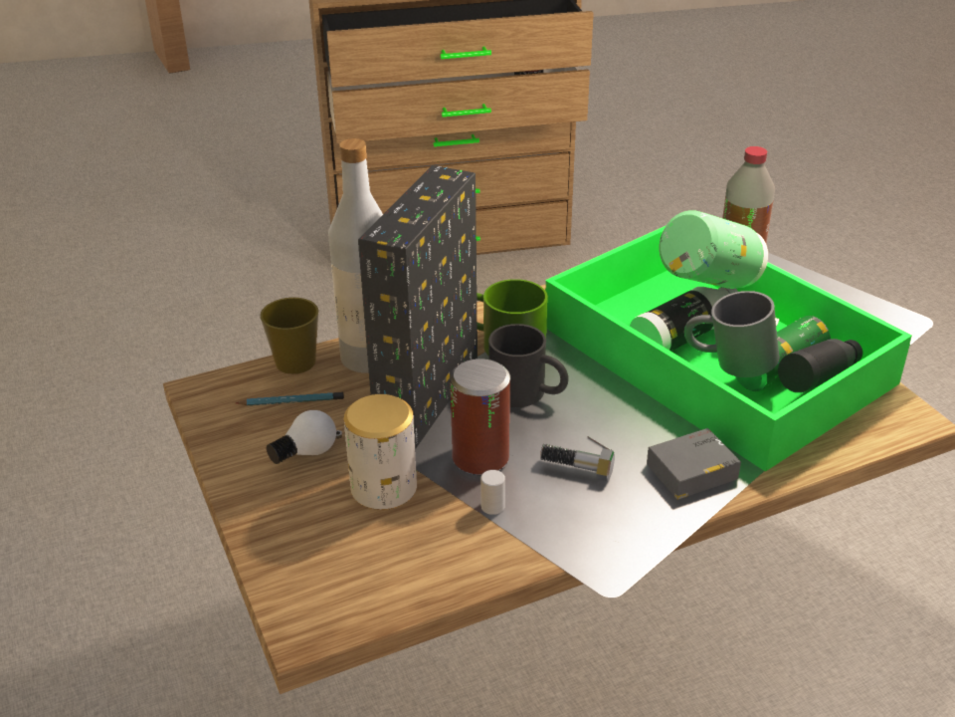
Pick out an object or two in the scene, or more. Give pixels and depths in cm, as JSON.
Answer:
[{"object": "cup", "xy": [291, 342], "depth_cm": 141.0}, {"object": "can", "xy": [381, 451], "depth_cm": 118.9}]

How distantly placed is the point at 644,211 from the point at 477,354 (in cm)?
177.1

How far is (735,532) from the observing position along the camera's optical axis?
2.108 m

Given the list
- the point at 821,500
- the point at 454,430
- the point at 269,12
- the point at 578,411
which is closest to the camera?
the point at 454,430

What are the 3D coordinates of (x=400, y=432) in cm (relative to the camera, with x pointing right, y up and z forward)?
(-8.1, -7.8, 118.7)

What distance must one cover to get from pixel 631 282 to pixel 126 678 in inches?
41.10

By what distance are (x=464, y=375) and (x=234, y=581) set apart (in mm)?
966

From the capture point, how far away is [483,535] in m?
1.210

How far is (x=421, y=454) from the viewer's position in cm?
131.7

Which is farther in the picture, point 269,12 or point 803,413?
point 269,12

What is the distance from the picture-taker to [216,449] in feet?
4.361

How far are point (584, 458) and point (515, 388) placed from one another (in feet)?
0.473

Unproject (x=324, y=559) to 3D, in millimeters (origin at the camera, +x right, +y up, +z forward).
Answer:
(-160, -210, 1184)

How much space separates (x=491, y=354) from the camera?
1.364 meters

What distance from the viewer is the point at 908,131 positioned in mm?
3524

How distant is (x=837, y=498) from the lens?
2.180m

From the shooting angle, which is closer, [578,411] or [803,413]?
[803,413]

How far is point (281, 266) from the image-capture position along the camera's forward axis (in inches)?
114.18
